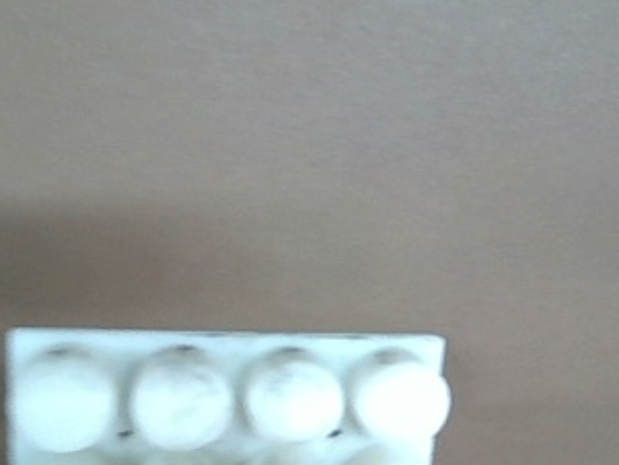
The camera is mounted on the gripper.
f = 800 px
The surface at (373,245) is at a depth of nine inches.
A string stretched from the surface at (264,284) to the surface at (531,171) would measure three inches.
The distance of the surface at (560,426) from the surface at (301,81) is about six inches.
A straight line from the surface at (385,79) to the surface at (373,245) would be two inches long.
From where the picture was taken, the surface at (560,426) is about ten inches away.
